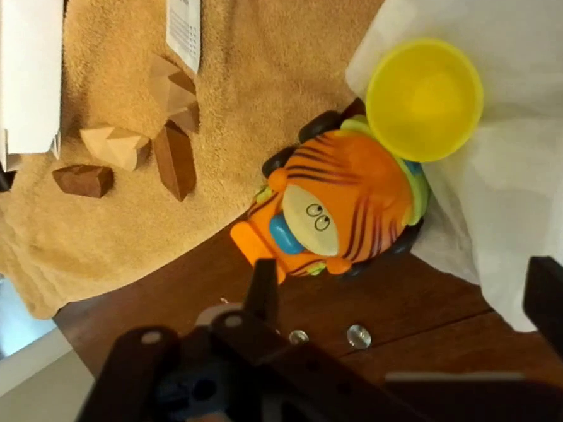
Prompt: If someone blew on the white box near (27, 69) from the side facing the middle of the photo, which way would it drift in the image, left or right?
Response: left

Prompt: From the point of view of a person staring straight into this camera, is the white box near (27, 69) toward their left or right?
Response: right

